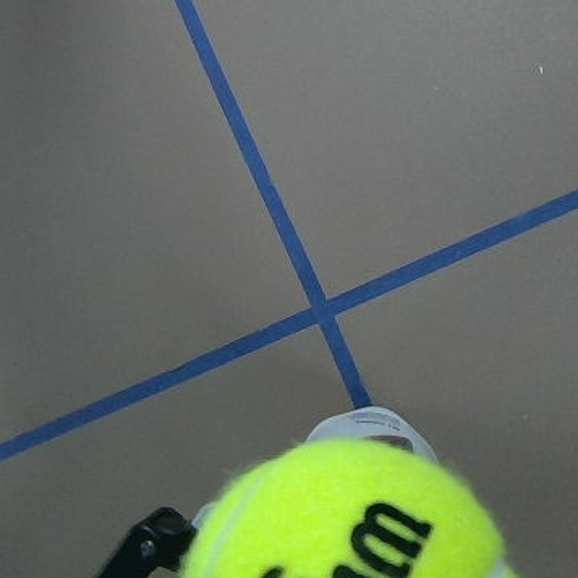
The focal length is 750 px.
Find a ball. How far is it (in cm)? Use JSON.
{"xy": [335, 523], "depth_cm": 13.7}
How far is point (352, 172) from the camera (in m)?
0.446
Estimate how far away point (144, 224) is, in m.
0.466
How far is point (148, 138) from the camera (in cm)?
47.4
